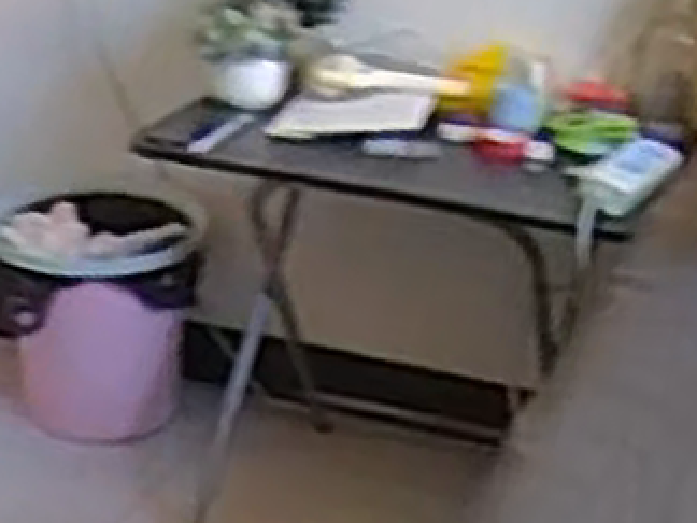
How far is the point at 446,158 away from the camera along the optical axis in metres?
1.727

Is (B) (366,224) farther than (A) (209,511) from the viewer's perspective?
No

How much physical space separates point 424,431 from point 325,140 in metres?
0.475

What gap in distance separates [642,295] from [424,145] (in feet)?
1.291

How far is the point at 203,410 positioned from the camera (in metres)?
2.122

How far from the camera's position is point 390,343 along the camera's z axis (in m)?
2.001

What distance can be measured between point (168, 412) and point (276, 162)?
565mm

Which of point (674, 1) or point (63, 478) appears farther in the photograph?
point (63, 478)

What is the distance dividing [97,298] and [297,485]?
0.310m

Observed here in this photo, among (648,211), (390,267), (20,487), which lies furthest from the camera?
(20,487)

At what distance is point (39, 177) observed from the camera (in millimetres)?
2081

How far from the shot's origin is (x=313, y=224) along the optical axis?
1684 mm

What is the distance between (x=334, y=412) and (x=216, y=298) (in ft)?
0.830

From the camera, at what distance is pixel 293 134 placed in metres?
1.757

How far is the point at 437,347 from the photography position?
1978mm

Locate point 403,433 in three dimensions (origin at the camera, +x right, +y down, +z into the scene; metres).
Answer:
(0.065, 0.203, 2.031)

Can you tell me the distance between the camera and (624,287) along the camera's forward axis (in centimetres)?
142.6

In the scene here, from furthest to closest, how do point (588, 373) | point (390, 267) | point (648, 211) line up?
1. point (390, 267)
2. point (648, 211)
3. point (588, 373)

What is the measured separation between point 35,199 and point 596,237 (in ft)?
2.523

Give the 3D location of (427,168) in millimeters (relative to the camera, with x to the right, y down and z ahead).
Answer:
(79, -93, 1728)

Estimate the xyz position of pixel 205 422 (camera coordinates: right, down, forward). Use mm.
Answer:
(-174, 196, 2096)

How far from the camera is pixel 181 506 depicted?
6.172 ft

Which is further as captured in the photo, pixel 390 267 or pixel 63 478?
pixel 63 478
